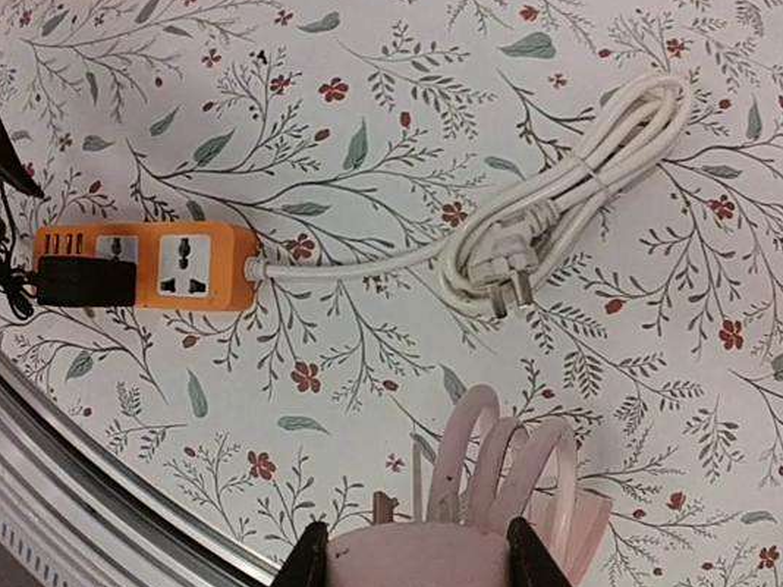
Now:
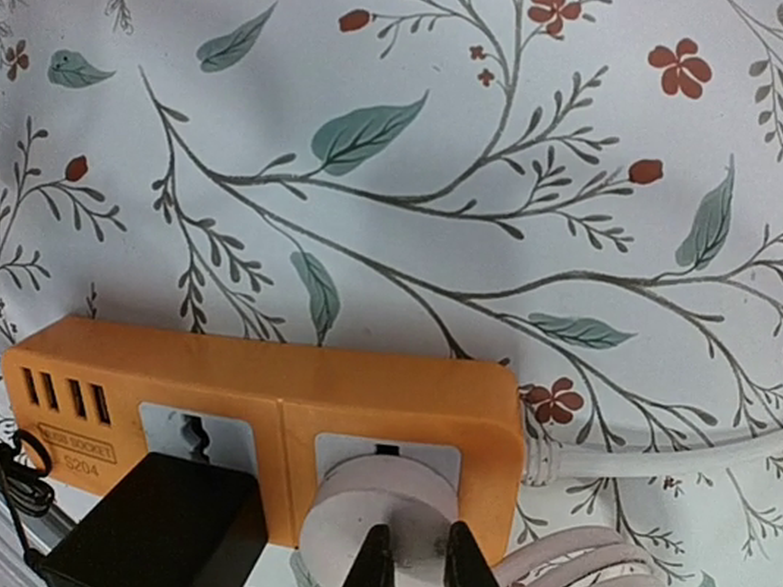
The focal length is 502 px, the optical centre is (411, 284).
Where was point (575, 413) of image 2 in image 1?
[312, 251]
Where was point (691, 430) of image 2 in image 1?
[380, 252]
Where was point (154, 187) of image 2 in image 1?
[131, 187]
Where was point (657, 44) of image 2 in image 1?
[322, 83]
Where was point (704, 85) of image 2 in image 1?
[345, 93]
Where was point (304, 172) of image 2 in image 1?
[191, 168]
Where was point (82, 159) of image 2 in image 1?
[98, 182]
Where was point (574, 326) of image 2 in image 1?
[301, 207]
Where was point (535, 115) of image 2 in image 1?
[274, 125]
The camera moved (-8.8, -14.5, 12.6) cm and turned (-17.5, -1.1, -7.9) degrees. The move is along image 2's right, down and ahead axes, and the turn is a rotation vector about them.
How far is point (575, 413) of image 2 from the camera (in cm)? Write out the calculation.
Match in image 1: (312, 251)
Lens distortion: too large to triangulate
Depth ≈ 13.3 cm
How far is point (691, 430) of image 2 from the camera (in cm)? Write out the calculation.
Match in image 1: (380, 252)
Lens distortion: too large to triangulate
Depth ≈ 13.0 cm
